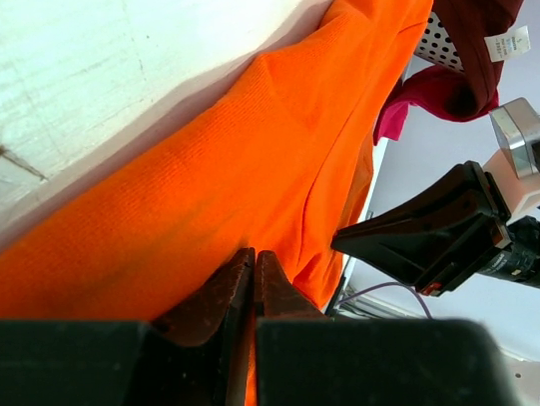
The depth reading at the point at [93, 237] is three inches.
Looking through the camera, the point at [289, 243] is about seven inches away.
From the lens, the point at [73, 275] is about three inches away.
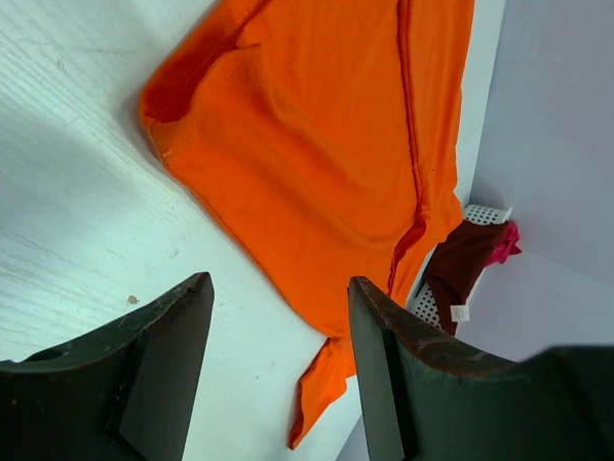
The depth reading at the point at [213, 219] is eight inches.
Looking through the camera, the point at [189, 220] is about eight inches away.
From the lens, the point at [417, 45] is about twelve inches away.
